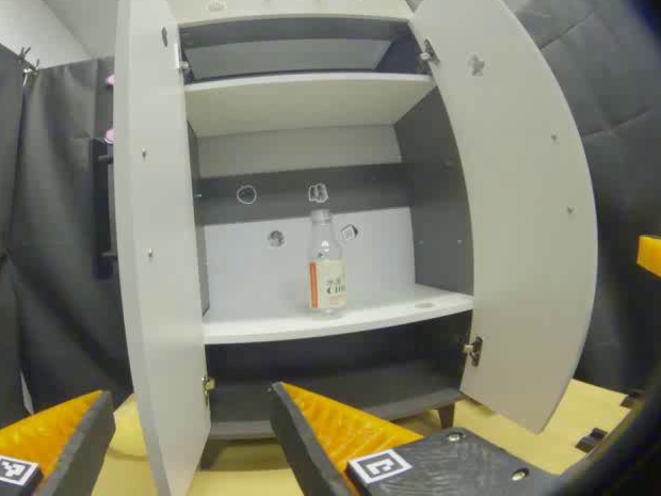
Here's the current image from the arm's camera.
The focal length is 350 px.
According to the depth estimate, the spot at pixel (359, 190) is 34.5 inches from the camera.
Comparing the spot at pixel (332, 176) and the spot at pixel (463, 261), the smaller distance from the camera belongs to the spot at pixel (463, 261).
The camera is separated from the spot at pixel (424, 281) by 34.1 inches.
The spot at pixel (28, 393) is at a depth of 29.5 inches.
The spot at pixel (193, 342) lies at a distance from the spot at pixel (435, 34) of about 29.5 inches.
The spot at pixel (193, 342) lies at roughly 16.0 inches from the camera.
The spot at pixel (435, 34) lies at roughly 21.4 inches from the camera.
